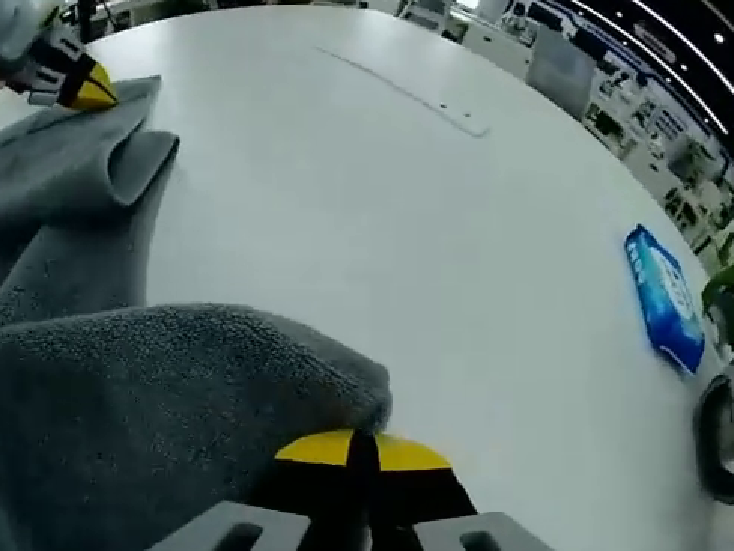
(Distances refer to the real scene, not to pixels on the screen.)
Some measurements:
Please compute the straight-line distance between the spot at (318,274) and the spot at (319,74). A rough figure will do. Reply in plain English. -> Taking depth into account, the spot at (318,274) and the spot at (319,74) are 0.28m apart.
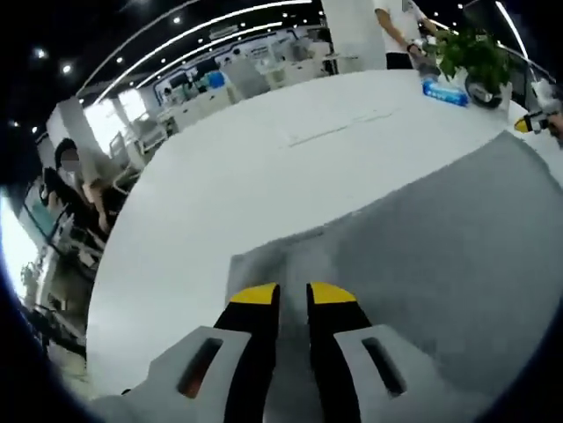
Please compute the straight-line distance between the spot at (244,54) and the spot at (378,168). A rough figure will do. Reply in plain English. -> Taking depth into account, the spot at (244,54) and the spot at (378,168) are 5.64m apart.
